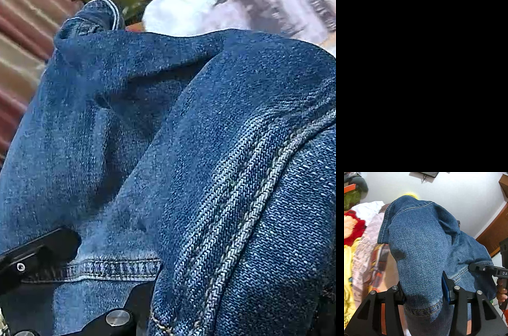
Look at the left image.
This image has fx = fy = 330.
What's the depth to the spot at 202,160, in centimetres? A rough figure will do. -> 9 centimetres
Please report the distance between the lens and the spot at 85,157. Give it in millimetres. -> 175 millimetres
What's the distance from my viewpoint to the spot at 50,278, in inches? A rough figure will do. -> 7 inches
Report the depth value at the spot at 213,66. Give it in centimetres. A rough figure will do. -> 12 centimetres
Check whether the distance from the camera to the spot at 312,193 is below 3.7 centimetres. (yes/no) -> no
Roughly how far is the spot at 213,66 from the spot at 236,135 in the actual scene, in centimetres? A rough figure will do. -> 5 centimetres
